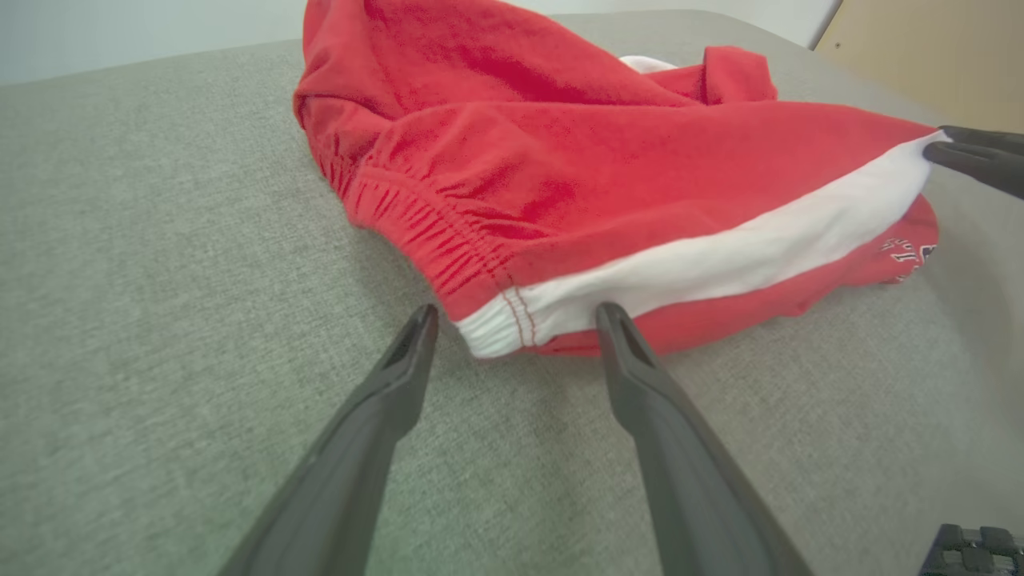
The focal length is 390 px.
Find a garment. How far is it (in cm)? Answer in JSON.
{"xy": [574, 182], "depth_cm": 12.1}
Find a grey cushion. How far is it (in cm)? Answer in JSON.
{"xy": [208, 306], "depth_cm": 12.0}
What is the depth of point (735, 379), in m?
0.141
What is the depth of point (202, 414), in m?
0.102
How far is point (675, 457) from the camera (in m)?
0.064
